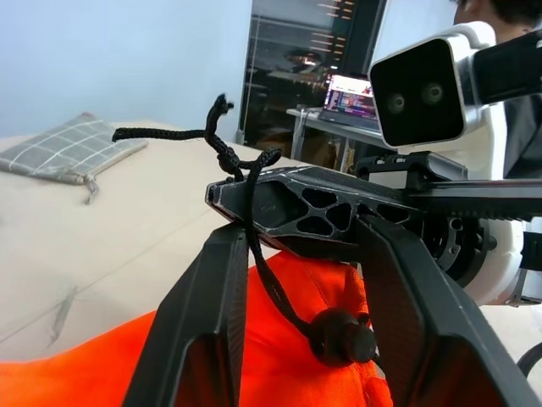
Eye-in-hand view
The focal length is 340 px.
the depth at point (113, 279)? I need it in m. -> 0.275 m
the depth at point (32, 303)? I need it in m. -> 0.238 m
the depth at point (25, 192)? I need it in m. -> 0.391 m
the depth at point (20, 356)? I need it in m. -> 0.197 m
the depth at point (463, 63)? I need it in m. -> 0.120 m
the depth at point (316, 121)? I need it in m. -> 1.315 m
